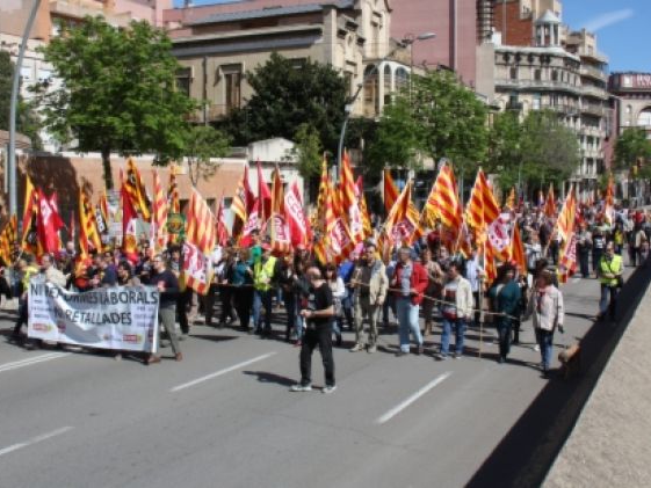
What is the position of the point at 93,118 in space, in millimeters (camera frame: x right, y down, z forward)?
(-7159, -3867, 26120)

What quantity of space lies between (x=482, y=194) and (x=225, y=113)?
3810 cm

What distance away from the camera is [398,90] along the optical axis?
162 ft

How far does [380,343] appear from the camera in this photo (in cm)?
1542

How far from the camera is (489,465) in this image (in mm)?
8339

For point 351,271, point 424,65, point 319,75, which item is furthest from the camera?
point 424,65

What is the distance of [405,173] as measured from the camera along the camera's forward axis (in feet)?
171

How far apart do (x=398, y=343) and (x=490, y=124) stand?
54900mm

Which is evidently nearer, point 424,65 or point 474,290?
point 474,290

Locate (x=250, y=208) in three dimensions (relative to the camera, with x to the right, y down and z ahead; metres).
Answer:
(-1.89, -0.90, 21.36)

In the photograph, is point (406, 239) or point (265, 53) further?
point (265, 53)

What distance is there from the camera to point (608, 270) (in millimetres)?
17355

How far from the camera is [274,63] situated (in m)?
47.7

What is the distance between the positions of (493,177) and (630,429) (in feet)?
214

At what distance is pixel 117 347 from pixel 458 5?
222ft

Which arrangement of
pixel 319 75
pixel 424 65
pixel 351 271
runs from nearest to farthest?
1. pixel 351 271
2. pixel 319 75
3. pixel 424 65

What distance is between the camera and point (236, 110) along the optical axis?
5001cm

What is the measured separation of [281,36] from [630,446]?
49833 mm

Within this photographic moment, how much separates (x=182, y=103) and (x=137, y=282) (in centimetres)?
1560

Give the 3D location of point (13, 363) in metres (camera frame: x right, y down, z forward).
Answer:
(-4.83, 1.85, 13.06)

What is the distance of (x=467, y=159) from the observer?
46.5 metres

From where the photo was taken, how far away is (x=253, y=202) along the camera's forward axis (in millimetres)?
21374

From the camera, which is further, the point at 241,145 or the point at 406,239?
the point at 241,145
